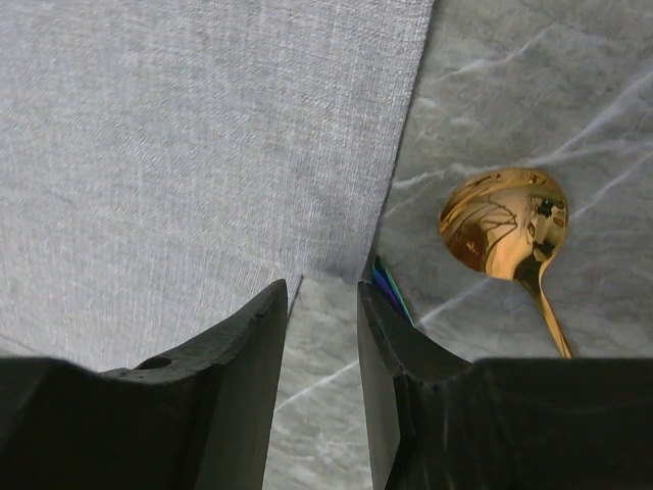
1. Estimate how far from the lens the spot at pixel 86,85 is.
15.8 centimetres
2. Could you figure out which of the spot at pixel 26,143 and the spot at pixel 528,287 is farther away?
the spot at pixel 26,143
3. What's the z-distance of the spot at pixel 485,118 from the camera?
13.0 centimetres
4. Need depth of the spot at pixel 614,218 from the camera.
13.4 centimetres
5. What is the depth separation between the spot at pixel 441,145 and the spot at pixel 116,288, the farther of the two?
7.0 centimetres
